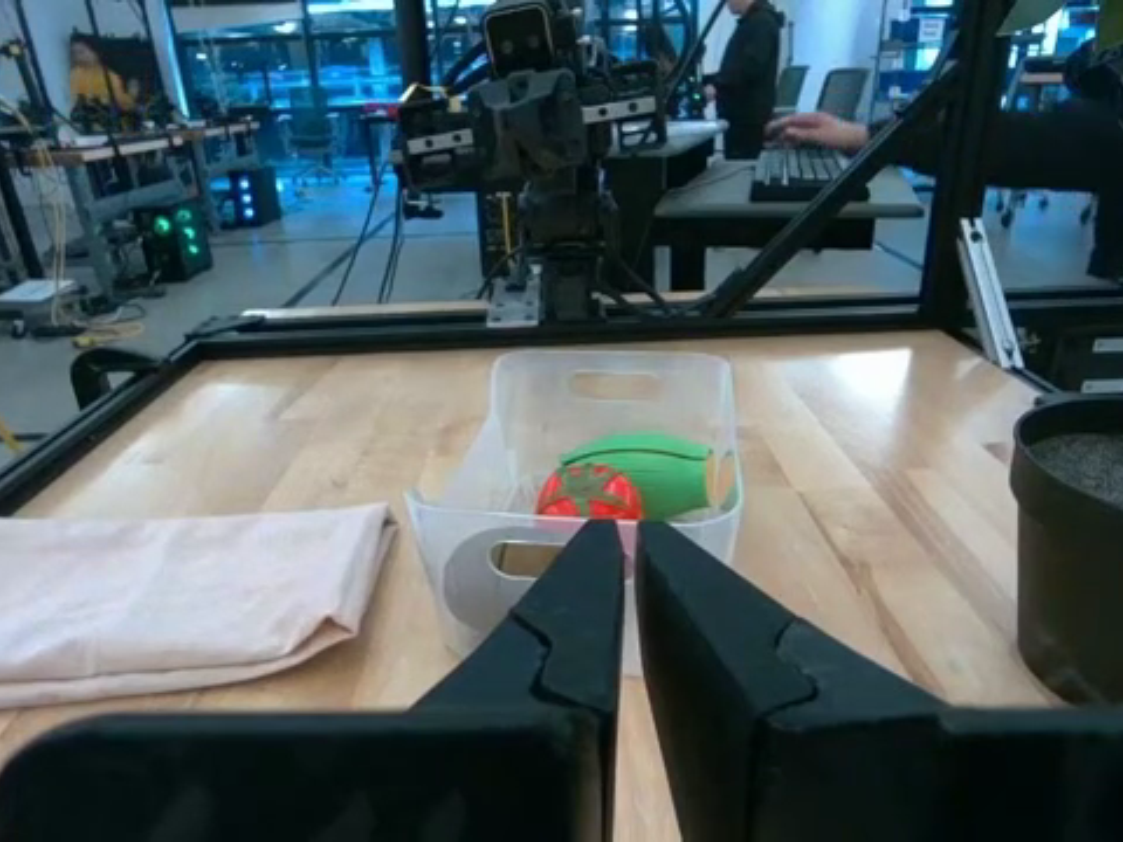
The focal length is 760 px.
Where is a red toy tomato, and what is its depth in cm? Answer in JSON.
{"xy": [586, 492], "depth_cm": 37.4}
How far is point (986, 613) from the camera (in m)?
0.347
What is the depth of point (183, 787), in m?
0.036
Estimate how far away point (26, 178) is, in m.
3.518
